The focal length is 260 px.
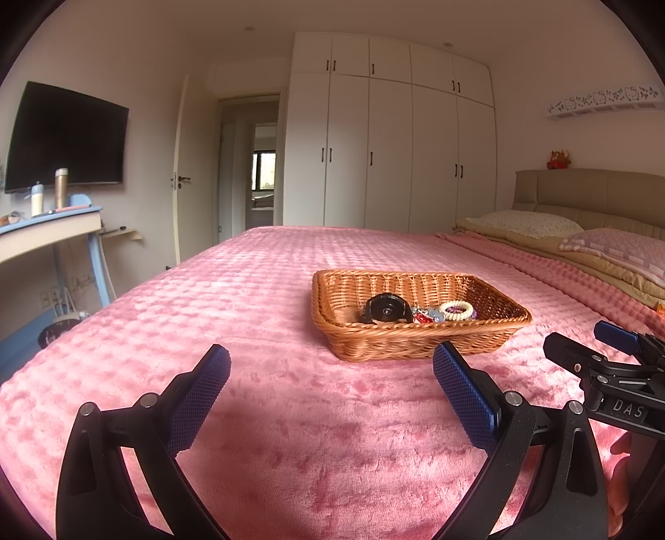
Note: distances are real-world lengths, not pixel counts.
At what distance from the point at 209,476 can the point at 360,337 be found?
0.589 feet

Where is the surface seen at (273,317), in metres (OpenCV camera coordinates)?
(-0.087, 0.062, 0.366)

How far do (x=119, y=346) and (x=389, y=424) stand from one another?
33.1 centimetres

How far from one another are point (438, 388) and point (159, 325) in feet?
1.216

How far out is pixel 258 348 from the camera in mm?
287

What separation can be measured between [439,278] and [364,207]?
1.839m

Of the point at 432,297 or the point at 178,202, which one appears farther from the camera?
the point at 178,202

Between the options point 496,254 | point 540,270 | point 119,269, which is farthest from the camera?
point 119,269

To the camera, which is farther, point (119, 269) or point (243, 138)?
point (243, 138)

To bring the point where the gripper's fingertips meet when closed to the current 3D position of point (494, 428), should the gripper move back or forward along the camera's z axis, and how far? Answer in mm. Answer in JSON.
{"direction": "back", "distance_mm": 76}

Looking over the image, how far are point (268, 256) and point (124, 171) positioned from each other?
1534mm

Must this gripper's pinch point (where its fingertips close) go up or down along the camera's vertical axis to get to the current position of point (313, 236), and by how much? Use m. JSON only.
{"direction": "up", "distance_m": 0.211}

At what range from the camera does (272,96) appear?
239.4cm

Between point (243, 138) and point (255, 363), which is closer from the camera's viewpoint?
point (255, 363)

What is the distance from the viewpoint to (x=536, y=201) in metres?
1.358

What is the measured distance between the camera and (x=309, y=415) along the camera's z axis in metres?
0.194

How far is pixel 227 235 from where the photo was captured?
3.824 m

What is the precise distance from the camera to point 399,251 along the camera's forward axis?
0.906 m

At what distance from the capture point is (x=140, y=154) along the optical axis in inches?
53.55

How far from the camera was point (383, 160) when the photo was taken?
6.697 feet

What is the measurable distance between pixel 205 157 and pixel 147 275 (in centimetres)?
147.1

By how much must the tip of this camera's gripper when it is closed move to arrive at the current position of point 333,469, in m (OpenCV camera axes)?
(0.001, 0.101, 0.011)

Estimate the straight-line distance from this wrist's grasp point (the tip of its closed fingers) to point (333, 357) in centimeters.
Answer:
16.4

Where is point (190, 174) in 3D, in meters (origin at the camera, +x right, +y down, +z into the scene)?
(-1.374, -0.975, 2.062)

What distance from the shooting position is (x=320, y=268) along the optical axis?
2.061 ft

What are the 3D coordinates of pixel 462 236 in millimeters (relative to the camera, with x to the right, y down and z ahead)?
(800, -238, 1414)

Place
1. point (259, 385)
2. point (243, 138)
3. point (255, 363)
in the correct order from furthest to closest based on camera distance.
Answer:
1. point (243, 138)
2. point (255, 363)
3. point (259, 385)
